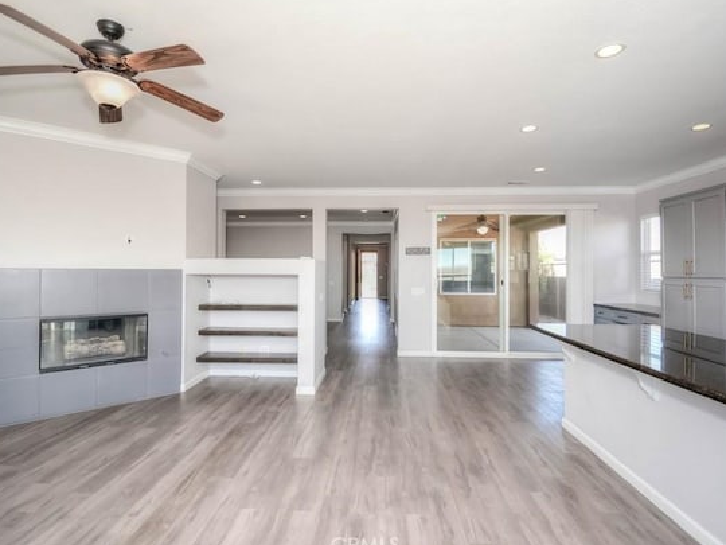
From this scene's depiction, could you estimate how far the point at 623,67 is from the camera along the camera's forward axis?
2.36 meters

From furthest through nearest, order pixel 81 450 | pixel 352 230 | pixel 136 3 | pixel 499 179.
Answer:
pixel 352 230, pixel 499 179, pixel 81 450, pixel 136 3

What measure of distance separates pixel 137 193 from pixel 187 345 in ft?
5.94

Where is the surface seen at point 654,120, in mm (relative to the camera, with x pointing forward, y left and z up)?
(3198, -2541, 1329)

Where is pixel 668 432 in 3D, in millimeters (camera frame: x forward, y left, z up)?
(2147, -1777, -930)

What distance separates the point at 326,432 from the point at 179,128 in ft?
10.3

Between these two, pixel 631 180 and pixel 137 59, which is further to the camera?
pixel 631 180

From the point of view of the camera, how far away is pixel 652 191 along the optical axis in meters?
5.42

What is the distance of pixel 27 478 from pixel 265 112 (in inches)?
125

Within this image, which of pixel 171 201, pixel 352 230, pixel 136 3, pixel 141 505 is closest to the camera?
pixel 136 3

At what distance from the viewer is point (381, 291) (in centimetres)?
1890

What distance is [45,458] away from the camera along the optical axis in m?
2.70

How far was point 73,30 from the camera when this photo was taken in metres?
1.98

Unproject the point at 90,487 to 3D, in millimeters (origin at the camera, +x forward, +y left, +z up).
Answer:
(2333, 1765, -1392)

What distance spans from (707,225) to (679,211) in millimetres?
387

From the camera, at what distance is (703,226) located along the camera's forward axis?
384 centimetres

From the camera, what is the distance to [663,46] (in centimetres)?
213

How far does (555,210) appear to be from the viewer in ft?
18.9

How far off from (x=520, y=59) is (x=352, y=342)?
5.74m

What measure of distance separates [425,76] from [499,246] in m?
4.08

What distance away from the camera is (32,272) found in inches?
131

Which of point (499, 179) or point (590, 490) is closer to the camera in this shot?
point (590, 490)

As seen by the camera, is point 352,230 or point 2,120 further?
point 352,230
